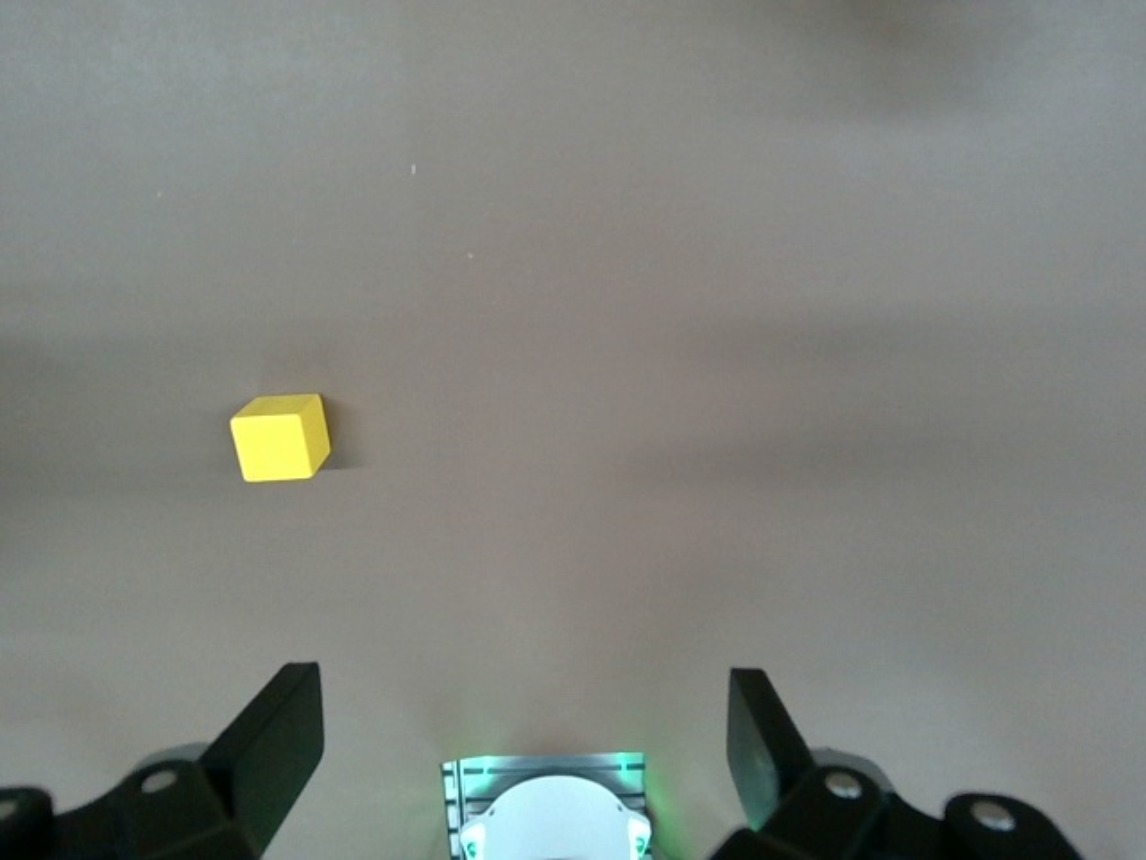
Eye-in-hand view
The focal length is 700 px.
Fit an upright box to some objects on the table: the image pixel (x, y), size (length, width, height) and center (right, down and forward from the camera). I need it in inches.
yellow cube: [274, 438]; [2.2, 2.0, 2.2]; [-8.0, 0.0, 19.7] in

